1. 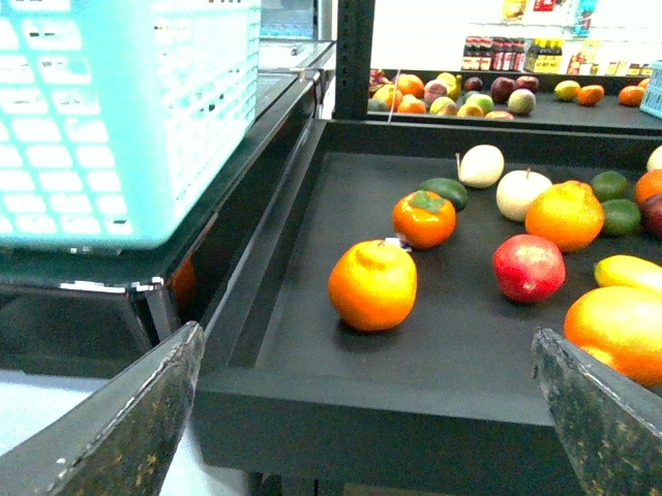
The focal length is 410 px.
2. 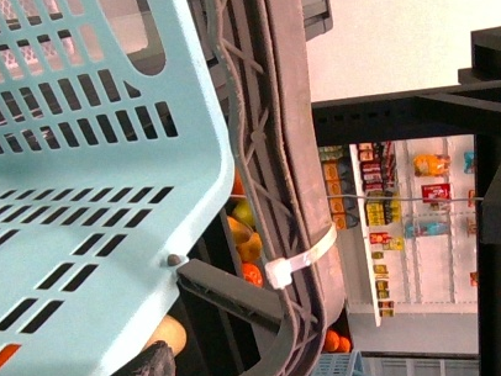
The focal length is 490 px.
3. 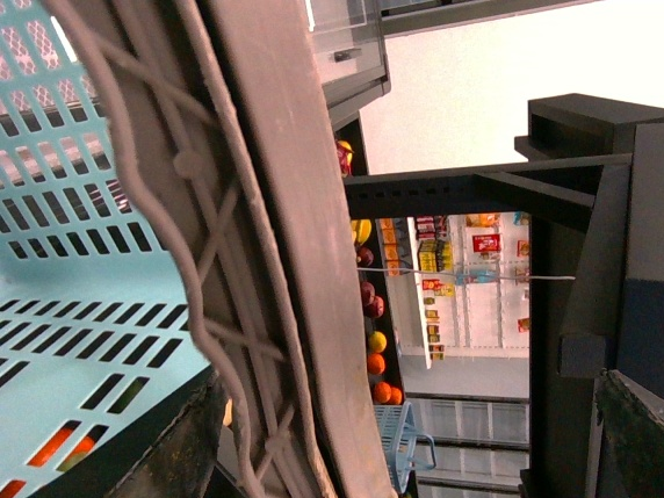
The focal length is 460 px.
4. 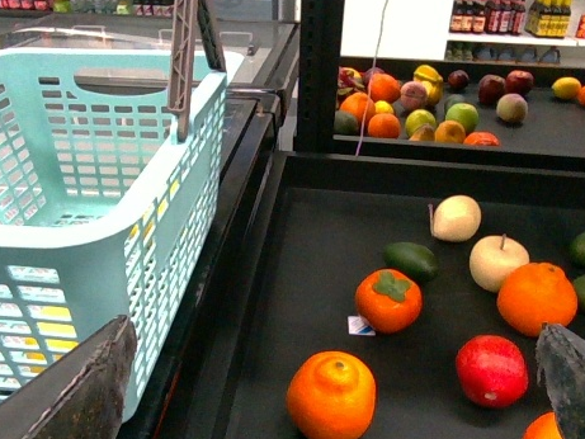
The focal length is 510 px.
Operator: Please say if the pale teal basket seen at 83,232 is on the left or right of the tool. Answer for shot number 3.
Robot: left
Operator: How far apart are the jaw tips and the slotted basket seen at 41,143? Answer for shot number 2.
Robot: 33.1 centimeters
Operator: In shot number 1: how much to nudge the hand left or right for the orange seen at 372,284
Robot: 3.6 centimeters right
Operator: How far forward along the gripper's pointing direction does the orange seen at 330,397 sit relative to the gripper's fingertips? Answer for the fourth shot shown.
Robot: 26.0 centimeters
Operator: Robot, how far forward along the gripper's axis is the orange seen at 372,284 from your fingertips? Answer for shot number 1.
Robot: 27.6 centimeters
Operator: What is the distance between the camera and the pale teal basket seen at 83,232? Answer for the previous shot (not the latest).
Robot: 29.4 centimeters
